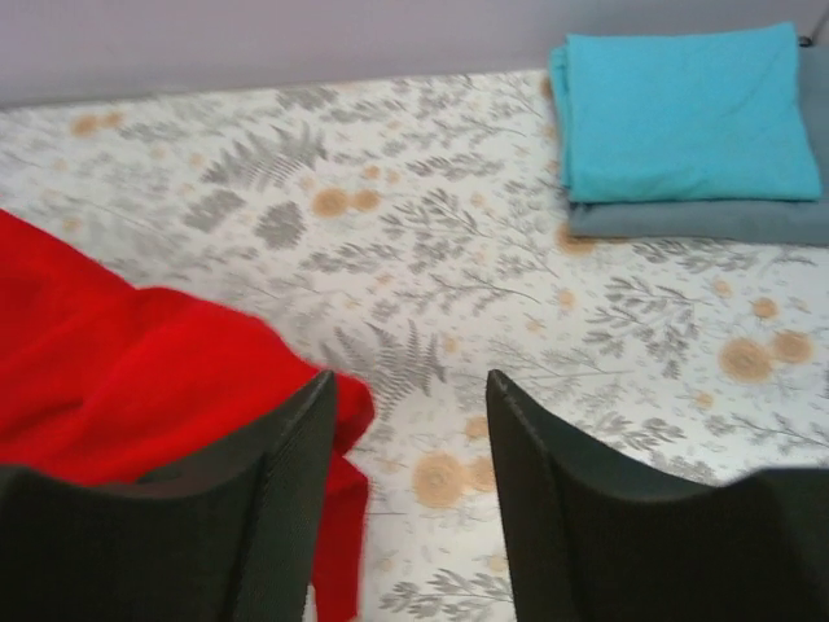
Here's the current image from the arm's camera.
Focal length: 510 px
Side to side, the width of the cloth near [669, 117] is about 21.6 cm.
